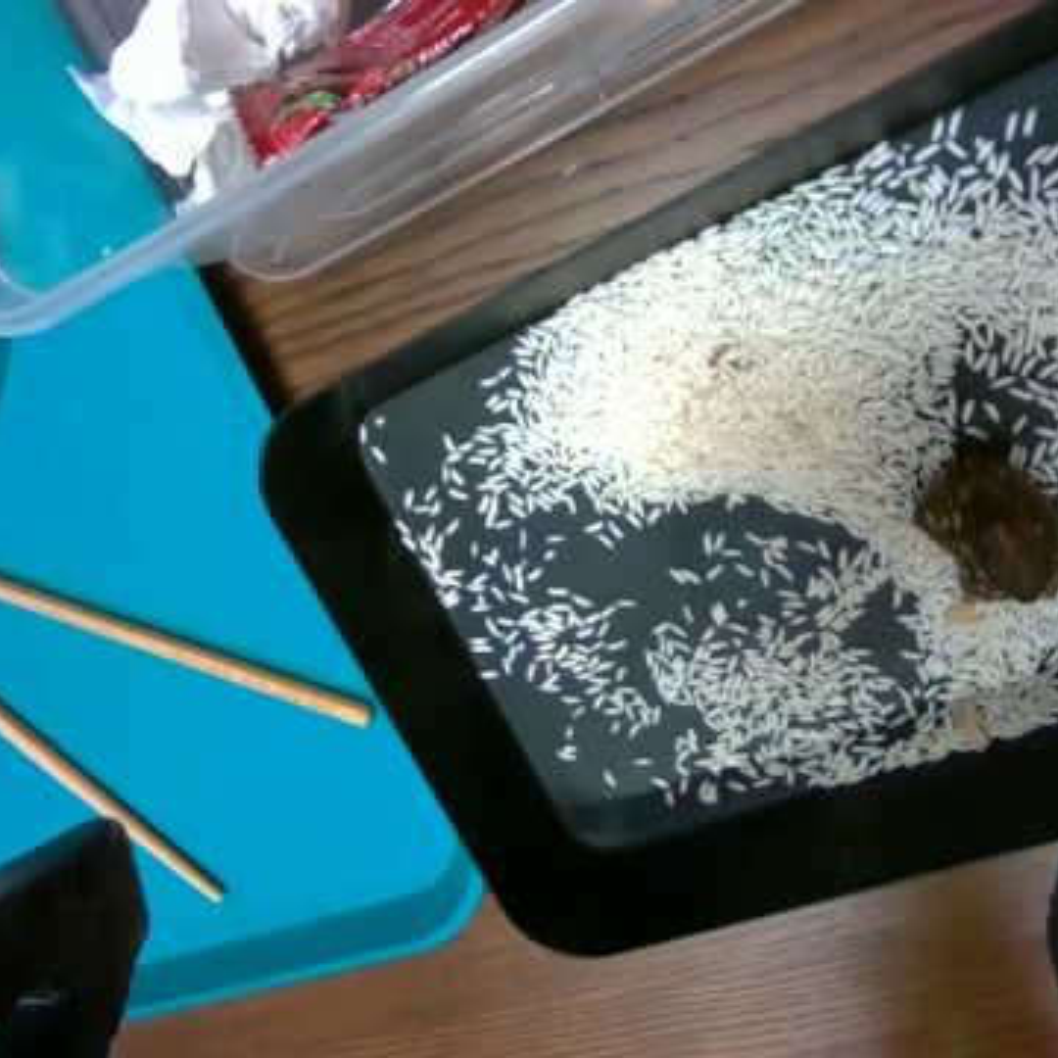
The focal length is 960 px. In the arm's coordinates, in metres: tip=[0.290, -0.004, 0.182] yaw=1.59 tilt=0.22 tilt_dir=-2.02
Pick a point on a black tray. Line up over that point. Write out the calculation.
Black tray: at (609, 886)
Where the gripper would land: (724, 437)
Offset right in the picture ~ -0.029 m
Offset up in the picture ~ -0.148 m
Picture right, in the arm's axes = (cos(yaw), sin(yaw)) = (cos(1.59), sin(1.59)) = (-0.019, 1.000)
Picture up, in the arm's axes = (-sin(yaw), cos(yaw)) = (-1.000, -0.019)
Move = offset right * picture right + offset up * picture up = -0.029 * (-0.019, 1.000) + (-0.148) * (-1.000, -0.019) = (0.149, -0.026) m
Target = tip + move = (0.290, -0.004) + (0.149, -0.026) = (0.439, -0.030) m
Length of the move = sqrt(0.149**2 + (-0.026)**2) = 0.151 m
Lined up before the move (within 0.02 m)? 0.151 >= 0.02, so no
